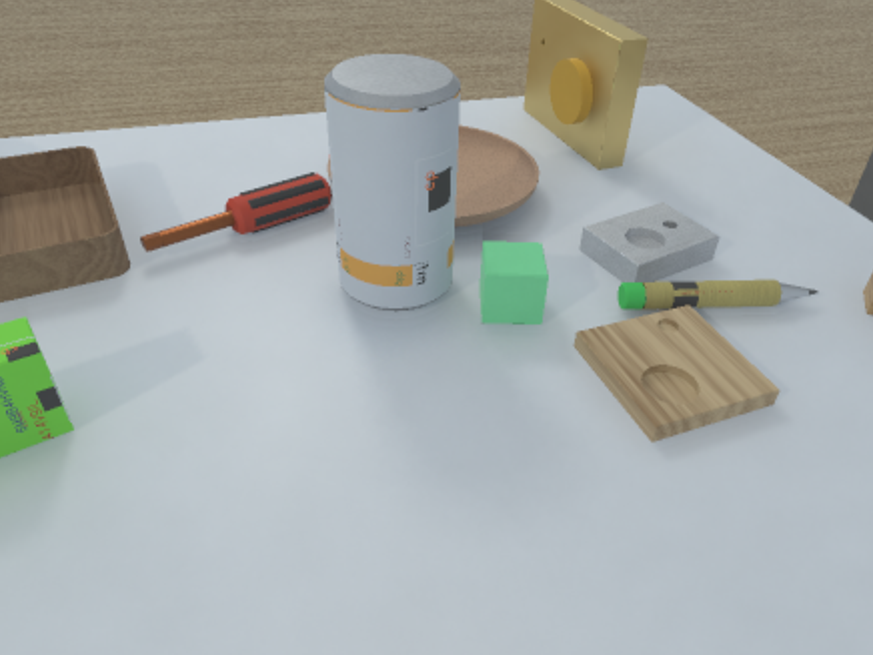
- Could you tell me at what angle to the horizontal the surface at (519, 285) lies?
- Roughly 87°
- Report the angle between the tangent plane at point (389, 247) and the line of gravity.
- Roughly 0°
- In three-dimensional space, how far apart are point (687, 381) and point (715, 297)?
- Roughly 7.4 cm
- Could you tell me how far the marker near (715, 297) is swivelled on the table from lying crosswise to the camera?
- Roughly 4°
